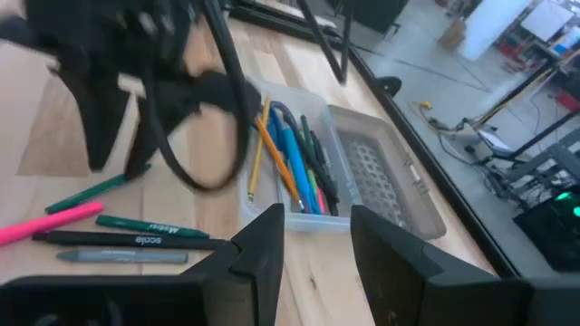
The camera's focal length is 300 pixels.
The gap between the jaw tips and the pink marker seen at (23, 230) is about twenty-two centimetres.
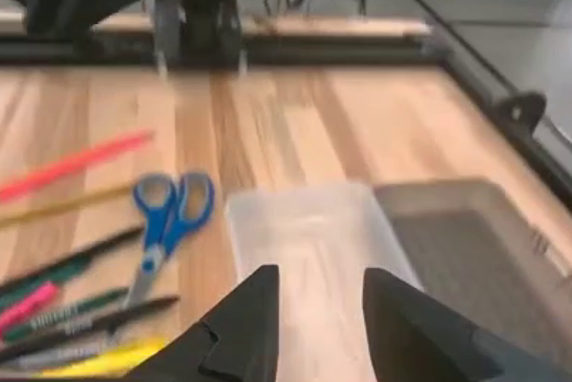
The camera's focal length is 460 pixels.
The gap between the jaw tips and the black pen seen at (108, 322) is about twenty-eight centimetres.
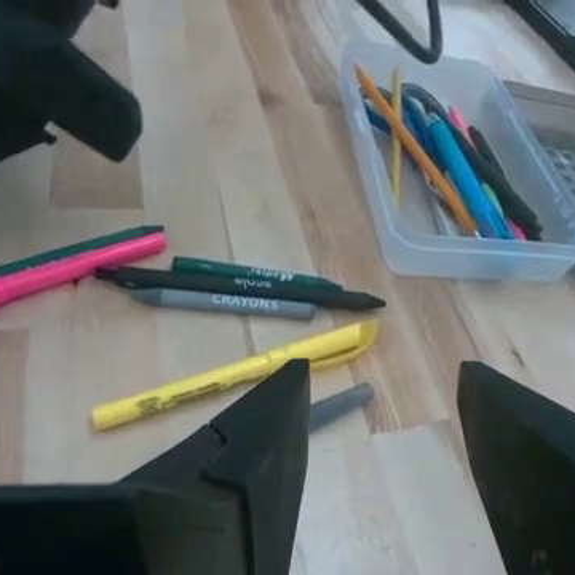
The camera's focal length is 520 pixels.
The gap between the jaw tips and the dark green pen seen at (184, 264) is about eighteen centimetres.
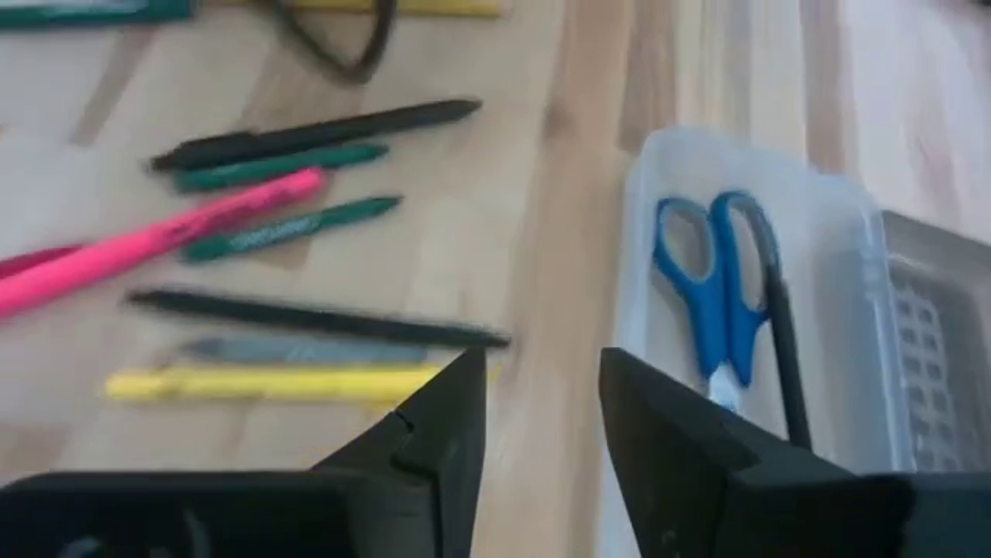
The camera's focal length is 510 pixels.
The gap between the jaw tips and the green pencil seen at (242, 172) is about sixteen centimetres.
